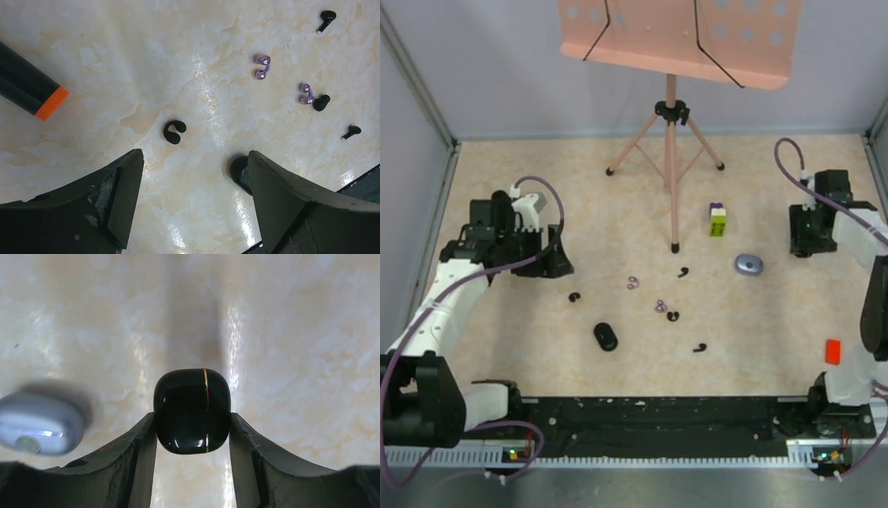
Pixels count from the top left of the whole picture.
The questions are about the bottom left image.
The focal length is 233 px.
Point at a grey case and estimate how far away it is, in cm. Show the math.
Position in the image: (36, 423)
Opposite edges: (32, 453), (43, 394)
Apparent size = √((43 − 32)² + (453 − 394)²) = 60 px
Physical size ≈ 4.4 cm
Distance from the camera = focal length × physical size ÷ apparent size = 233 × 4.4 ÷ 60 = 17.1 cm
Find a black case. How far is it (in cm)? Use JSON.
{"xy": [191, 411], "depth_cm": 13.0}
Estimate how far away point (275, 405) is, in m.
0.19
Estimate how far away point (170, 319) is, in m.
0.16
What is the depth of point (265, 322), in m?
0.17
